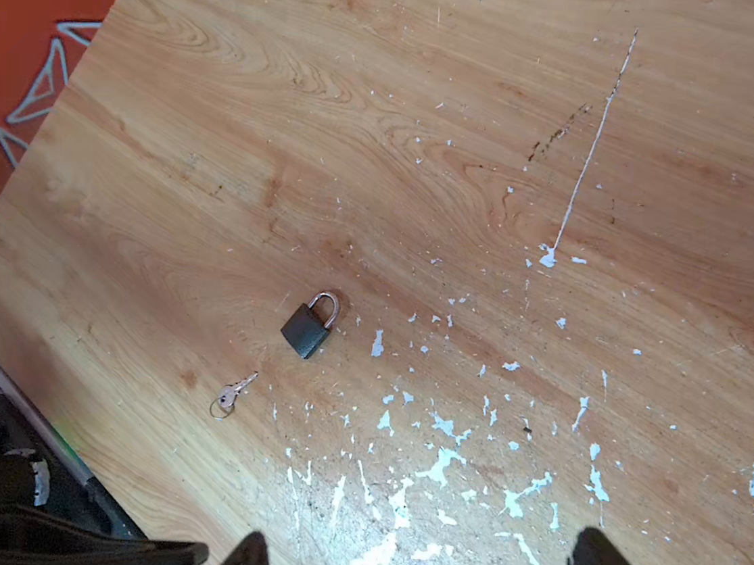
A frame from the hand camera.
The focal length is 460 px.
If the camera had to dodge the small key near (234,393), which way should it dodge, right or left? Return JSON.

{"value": "right"}

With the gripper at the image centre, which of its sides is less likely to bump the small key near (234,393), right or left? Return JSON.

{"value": "right"}

